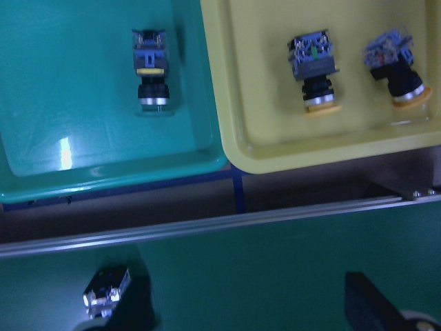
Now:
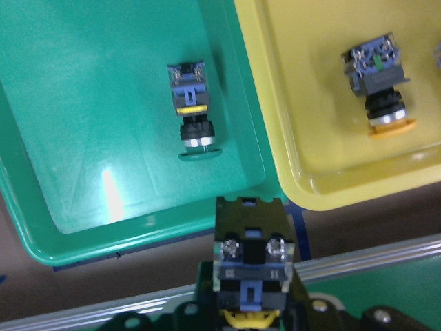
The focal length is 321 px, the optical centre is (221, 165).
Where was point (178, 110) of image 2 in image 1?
[138, 70]
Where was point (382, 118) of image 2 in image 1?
[314, 100]
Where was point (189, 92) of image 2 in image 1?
[149, 56]
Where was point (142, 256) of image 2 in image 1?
[92, 206]
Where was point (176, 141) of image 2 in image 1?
[134, 100]
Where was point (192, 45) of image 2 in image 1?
[158, 15]
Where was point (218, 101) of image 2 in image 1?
[176, 71]
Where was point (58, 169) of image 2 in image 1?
[19, 115]
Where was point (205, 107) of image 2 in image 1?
[162, 70]
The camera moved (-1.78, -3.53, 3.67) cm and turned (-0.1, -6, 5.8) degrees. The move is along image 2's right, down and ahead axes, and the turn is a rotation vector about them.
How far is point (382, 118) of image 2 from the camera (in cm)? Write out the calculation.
Match in image 1: (314, 100)
Lens distortion: small
With the camera's turn undone = (314, 100) rotated by (0.1, 6, -5.8) degrees = (344, 86)
Shift in x = 344 − 382 = -38 px
Pixels from centre = 344 − 221 = 123 px
Depth = (focal length × move right − pixels from centre × move ahead) / shift = (321 × (-1.78) − 123 × 3.67) / (-38) = (-571.38 − 451.41) / (-38) = -1022.79 / (-38) = 26.9 cm
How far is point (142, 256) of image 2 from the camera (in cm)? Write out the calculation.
Match in image 1: (92, 206)
Lens distortion: small
With the camera's turn undone = (92, 206) rotated by (0.1, 6, -5.8) degrees = (134, 215)
Shift in y = 215 − 256 = -41 px
Pixels from centre = 215 − 165 = 50 px
Depth = (focal length × move down − pixels from centre × move ahead) / shift = (321 × (-3.53) − 50 × 3.67) / (-41) = (-1133.13 − 183.5) / (-41) = -1316.63 / (-41) = 32.1 cm
